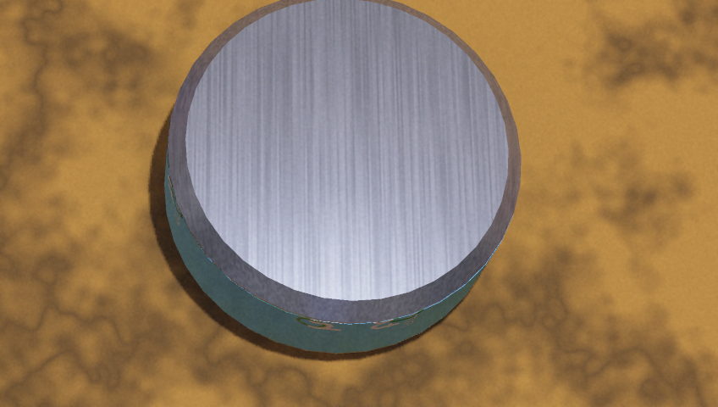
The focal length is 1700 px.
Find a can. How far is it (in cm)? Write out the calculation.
Location: (339, 172)
Edges: (165, 176), (520, 176)
Apparent size = 520 - 165 = 355 px
Actual size ~ 8.4 cm
Depth = focal length * actual size / apparent size = 1700 * 8.4 / 355 = 40.2 cm
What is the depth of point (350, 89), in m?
0.407
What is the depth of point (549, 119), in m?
0.451
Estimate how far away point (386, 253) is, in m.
0.394
